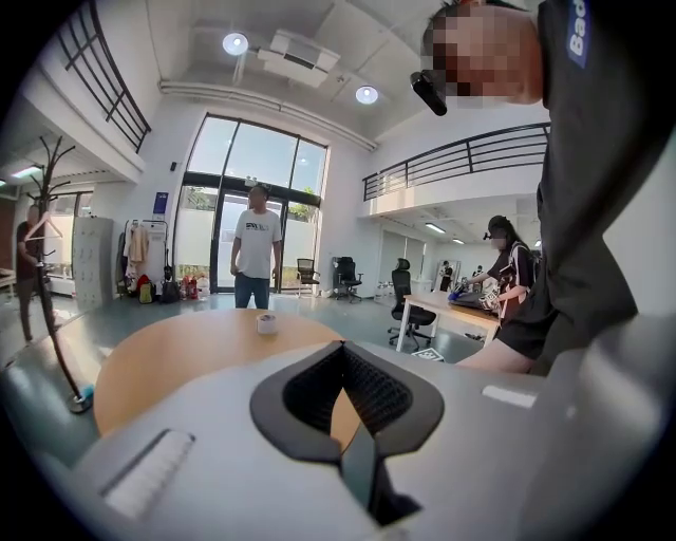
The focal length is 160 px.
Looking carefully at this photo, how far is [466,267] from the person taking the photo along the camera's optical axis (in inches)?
208.61

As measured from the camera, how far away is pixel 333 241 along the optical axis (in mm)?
4463

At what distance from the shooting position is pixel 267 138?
3448 millimetres

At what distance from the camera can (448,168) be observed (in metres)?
2.623

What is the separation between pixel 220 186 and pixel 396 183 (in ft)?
14.294

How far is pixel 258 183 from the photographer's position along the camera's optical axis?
11.416 feet

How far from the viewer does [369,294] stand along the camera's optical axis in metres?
5.291

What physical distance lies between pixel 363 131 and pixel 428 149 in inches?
102.45

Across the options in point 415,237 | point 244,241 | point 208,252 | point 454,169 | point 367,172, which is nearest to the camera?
point 244,241

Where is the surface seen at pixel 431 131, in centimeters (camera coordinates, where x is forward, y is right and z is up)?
(281.1, 217.0, 319.8)

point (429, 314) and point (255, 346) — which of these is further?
point (429, 314)

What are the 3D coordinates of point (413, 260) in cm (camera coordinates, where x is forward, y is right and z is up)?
(604.3, 292.8, 20.5)

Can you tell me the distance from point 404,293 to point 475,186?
7.486 ft

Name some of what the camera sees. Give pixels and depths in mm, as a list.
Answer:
- person [256, 258]: 1542 mm
- small white roll [267, 323]: 710 mm

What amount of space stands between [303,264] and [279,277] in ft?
2.405

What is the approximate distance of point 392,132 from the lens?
376.7 centimetres

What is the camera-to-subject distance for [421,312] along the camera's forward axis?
2061mm

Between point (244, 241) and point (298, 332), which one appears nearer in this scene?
point (298, 332)
